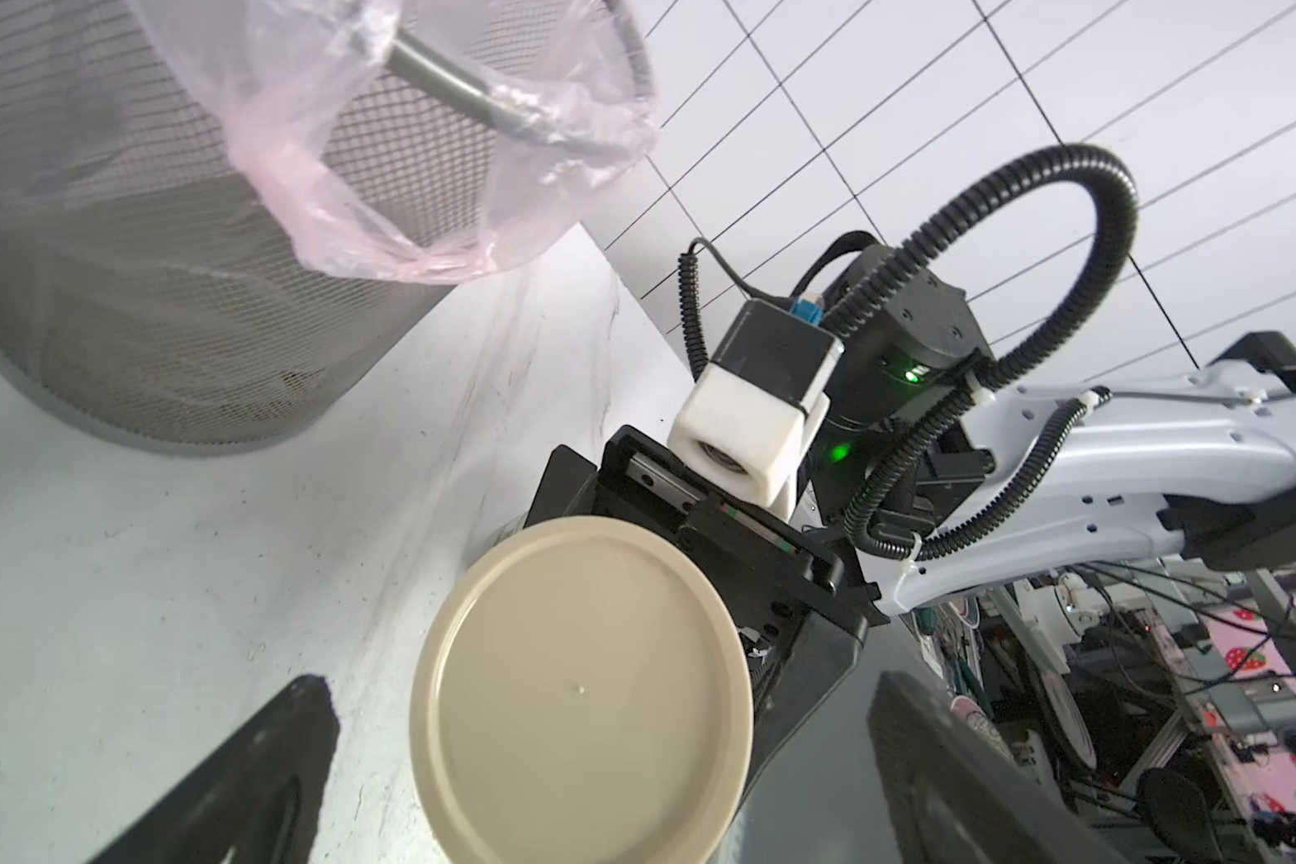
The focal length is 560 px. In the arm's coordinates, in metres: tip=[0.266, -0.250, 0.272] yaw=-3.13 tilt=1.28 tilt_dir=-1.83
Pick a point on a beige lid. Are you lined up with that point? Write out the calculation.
Beige lid: pixel (581, 702)
Spot straight below the gripper: (431, 747)
Gap right in the picture ≈ 0.025 m
Gap up in the picture ≈ 0.009 m
Picture right, in the arm's axes = (cos(yaw), sin(yaw)) = (cos(-3.13), sin(-3.13)) = (-1.000, -0.012)
Picture up, in the arm's axes = (-sin(yaw), cos(yaw)) = (0.012, -1.000)
Move = gap right * picture right + gap up * picture up = 0.025 * (-1.000, -0.012) + 0.009 * (0.012, -1.000) = (-0.025, -0.009) m
New position = tip + move = (0.266, -0.250) + (-0.025, -0.009) = (0.241, -0.259) m
Distance to move = sqrt((-0.025)^2 + (-0.009)^2) = 0.027 m
Lined up (within 0.02 m)? 0.027 >= 0.02, so no
